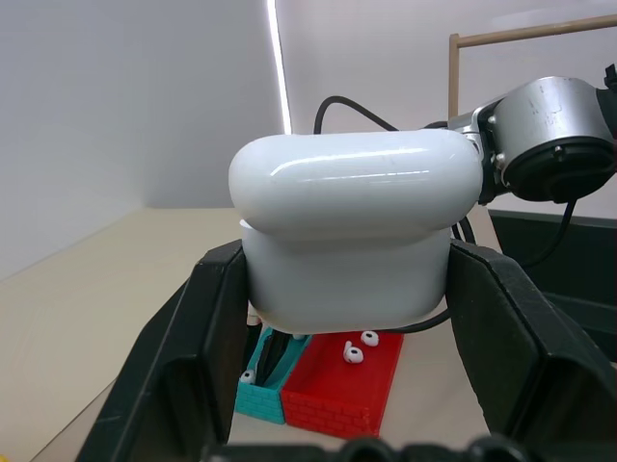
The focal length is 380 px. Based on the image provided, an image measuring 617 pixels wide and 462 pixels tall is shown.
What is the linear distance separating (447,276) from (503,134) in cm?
19.5

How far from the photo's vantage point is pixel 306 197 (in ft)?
0.238

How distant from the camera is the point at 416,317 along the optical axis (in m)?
0.093

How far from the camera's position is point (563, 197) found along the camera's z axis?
0.803 feet

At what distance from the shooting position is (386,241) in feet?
0.279

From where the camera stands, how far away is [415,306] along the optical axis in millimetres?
92

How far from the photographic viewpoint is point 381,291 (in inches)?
3.56

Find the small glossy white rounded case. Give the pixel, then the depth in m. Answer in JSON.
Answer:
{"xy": [352, 236], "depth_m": 0.081}

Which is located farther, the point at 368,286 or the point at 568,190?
the point at 568,190

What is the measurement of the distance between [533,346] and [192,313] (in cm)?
5.7

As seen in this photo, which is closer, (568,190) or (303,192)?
(303,192)

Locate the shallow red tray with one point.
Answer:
[337,395]

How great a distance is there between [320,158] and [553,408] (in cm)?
5.9

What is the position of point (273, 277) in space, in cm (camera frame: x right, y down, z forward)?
(-0.8, 1.1, 8.9)

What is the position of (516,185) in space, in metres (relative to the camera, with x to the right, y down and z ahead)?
(0.135, -0.031, 0.244)

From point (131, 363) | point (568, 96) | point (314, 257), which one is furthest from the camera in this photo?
point (568, 96)

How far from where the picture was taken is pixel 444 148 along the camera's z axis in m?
0.076

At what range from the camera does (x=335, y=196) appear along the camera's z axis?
0.239ft

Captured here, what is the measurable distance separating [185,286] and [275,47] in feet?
3.559
